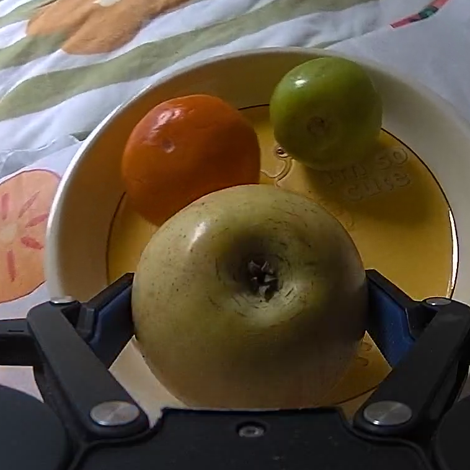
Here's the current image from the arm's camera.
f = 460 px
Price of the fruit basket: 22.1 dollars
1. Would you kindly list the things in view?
There is an apple, an orange fruit, a small green fruit, a round dish, a patterned cloth and a black gripper.
2. For my lab report, what is the width of the green fruit located at column 325, row 111, in cm?
5.3 cm
3. Tell me which of the green fruit located at column 325, row 111 and the yellow-green apple located at column 250, row 298 is more distant from the lens.
The green fruit
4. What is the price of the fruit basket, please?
22.1 dollars.
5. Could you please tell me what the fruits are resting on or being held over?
A round, shallow dish.
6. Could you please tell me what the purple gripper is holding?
The gripper is actually black; it's around an apple.
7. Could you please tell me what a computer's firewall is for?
Blocking unwanted network traffic.
